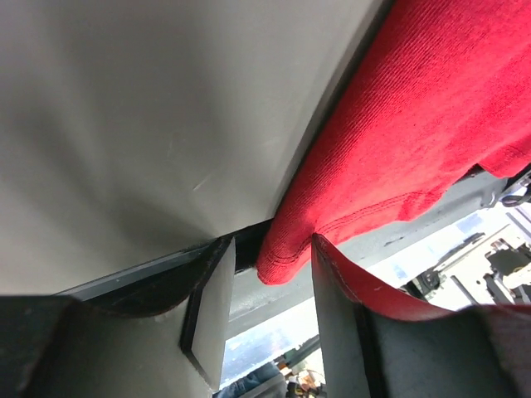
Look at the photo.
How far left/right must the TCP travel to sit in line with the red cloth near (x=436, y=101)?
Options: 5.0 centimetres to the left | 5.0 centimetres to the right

5.0 centimetres to the right

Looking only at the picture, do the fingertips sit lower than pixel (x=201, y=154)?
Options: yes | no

yes

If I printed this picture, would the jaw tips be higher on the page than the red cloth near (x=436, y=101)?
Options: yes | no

no

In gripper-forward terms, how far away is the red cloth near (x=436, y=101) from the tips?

0.6 centimetres

